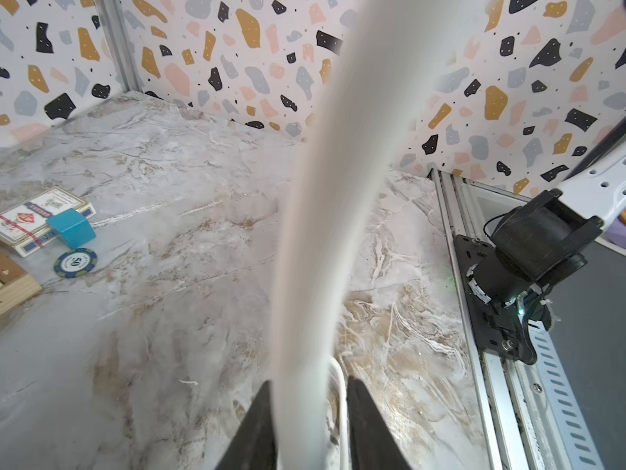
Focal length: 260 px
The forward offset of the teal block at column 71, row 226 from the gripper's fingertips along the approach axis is 21.9 cm.
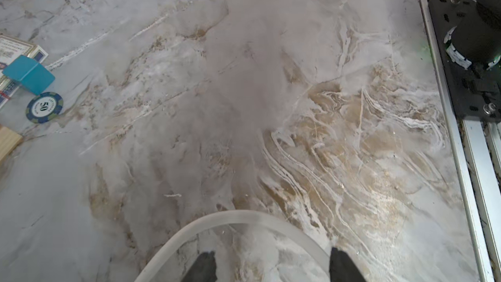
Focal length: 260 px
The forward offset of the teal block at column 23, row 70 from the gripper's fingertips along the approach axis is 23.5 cm.
